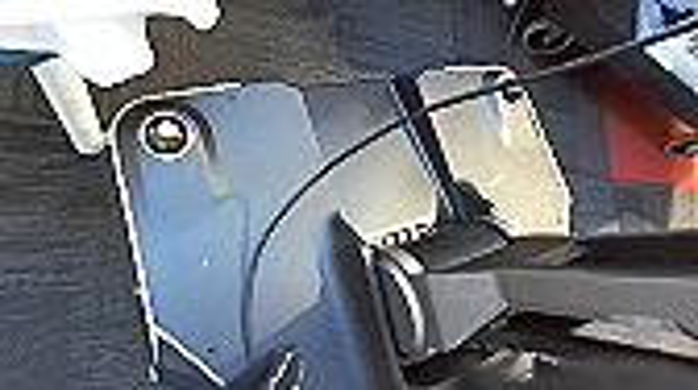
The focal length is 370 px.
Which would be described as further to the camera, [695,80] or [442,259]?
[695,80]

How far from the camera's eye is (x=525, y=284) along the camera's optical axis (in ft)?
0.986

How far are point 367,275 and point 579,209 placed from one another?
1023 millimetres

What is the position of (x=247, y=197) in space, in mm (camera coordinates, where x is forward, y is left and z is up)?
(433, 112, 10)

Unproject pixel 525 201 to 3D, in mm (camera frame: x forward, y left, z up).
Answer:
(603, -294, 7)

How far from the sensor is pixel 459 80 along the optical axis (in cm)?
61.2

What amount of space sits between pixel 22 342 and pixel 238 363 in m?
0.415

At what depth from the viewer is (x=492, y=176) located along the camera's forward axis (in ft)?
1.927

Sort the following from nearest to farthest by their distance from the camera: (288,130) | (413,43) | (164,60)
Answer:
(288,130)
(164,60)
(413,43)

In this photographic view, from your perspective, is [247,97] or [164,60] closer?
[247,97]

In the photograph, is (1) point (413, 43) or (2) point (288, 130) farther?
(1) point (413, 43)

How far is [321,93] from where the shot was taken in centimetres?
55.3

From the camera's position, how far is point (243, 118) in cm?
45.5

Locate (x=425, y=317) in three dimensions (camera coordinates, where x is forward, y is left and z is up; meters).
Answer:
(0.381, -0.084, -0.115)

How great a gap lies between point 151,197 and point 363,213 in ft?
0.851

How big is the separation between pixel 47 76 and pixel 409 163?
1.571 ft

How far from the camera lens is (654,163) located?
1.370 m

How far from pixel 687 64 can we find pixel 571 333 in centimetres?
119.9

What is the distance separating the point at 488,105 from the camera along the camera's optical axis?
62.3 cm

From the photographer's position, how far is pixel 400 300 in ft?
1.305

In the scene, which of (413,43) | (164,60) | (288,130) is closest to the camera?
(288,130)

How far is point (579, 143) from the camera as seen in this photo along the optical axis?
3.926ft

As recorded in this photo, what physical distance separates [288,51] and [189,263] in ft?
1.815
